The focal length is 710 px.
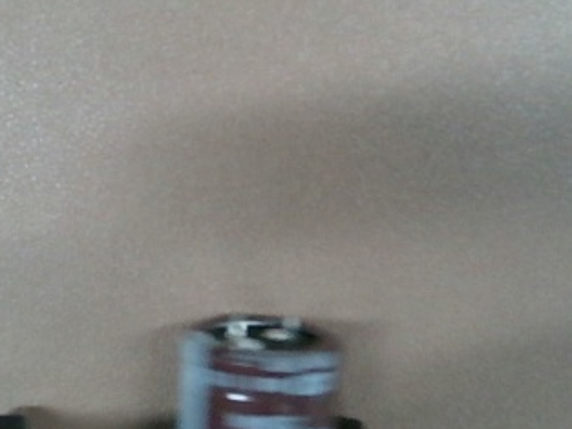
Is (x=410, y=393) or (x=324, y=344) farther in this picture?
(x=410, y=393)

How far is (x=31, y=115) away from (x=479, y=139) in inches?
3.69

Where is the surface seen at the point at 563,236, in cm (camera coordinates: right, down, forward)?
(5.8, 0.5, 15.4)

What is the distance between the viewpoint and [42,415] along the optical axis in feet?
0.499

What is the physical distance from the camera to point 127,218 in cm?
14.8

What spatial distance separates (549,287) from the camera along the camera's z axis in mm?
155

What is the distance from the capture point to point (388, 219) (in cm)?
15.2

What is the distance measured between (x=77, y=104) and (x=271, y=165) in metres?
0.043

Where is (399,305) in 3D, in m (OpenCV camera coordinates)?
(0.024, 0.019, 0.154)

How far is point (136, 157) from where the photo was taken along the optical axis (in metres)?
0.147

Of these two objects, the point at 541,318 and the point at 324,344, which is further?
the point at 541,318

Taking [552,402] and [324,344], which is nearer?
[324,344]

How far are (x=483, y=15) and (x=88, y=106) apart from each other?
83mm

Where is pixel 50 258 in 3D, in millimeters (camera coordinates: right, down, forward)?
(-51, 9, 148)

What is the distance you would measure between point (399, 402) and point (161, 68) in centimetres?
8.7

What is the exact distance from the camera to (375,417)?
156mm

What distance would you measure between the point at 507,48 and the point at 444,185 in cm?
3.1

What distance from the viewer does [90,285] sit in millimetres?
150

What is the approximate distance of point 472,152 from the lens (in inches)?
5.95

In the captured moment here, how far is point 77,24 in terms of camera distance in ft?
0.470

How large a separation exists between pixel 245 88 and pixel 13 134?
0.164ft
